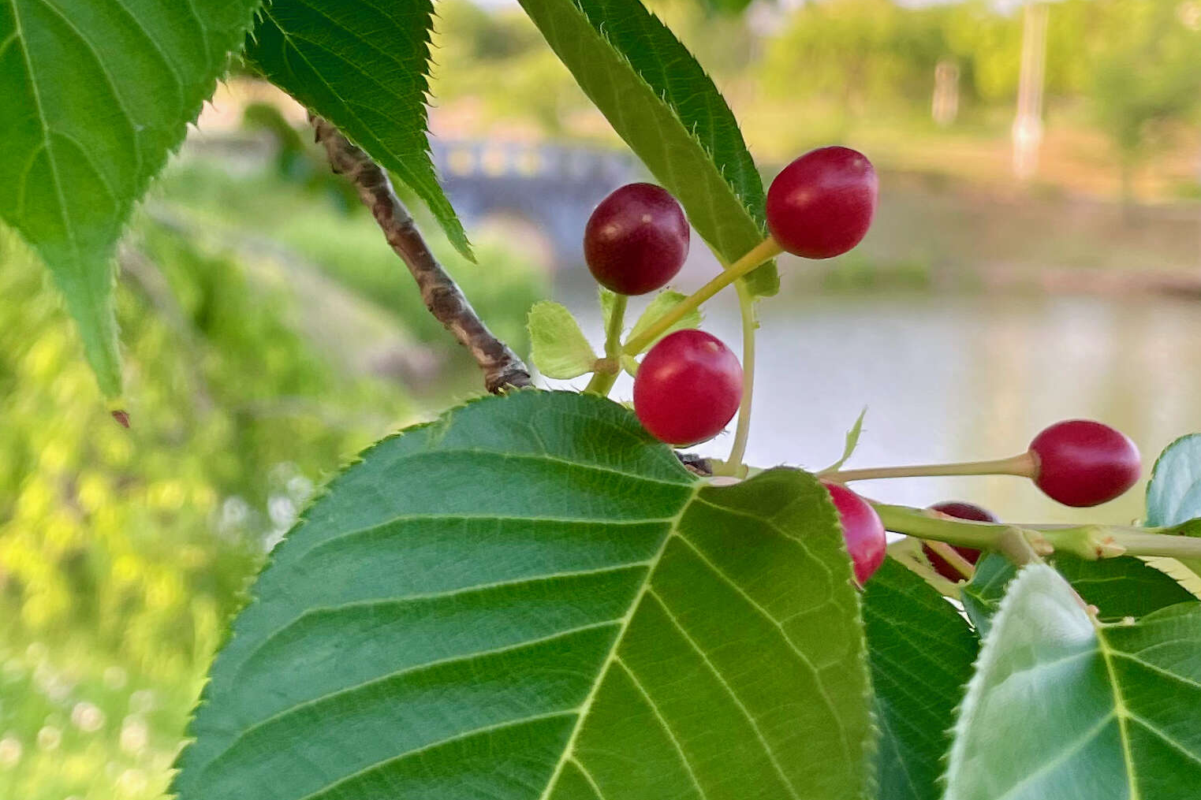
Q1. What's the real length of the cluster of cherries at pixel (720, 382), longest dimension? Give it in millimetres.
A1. 59

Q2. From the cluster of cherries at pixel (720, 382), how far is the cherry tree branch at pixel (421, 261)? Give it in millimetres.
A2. 33

